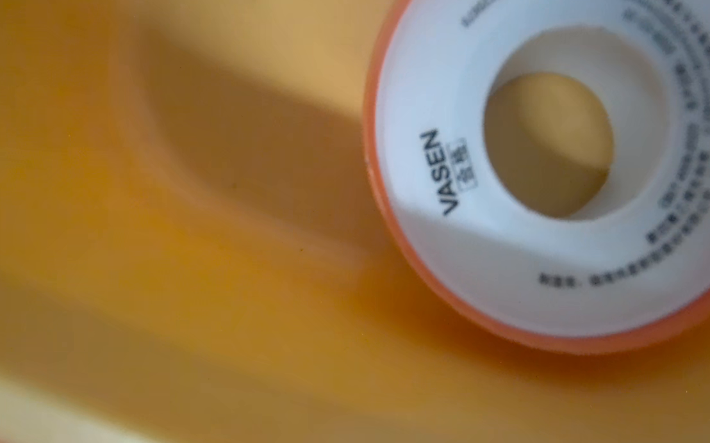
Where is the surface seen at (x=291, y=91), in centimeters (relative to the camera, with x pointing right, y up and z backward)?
(-1.3, 2.7, -9.7)

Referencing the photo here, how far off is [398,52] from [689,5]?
0.04 m

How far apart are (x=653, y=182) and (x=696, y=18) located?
0.078ft

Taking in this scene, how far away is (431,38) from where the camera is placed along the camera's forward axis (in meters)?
0.07

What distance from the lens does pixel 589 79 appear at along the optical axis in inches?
3.19

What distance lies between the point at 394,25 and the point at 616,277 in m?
0.05

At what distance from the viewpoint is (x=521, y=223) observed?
68 millimetres

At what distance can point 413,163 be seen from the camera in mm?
69

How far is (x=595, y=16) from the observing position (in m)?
0.07

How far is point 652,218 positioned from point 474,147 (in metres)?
0.03

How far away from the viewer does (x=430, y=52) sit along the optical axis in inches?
2.71

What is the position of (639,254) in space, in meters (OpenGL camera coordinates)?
(0.045, -0.005, -0.065)

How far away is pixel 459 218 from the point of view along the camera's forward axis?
0.225 ft

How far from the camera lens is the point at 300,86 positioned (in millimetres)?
97

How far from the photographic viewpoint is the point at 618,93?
3.04 inches

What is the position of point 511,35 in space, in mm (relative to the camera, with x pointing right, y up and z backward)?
(25, 28, -68)
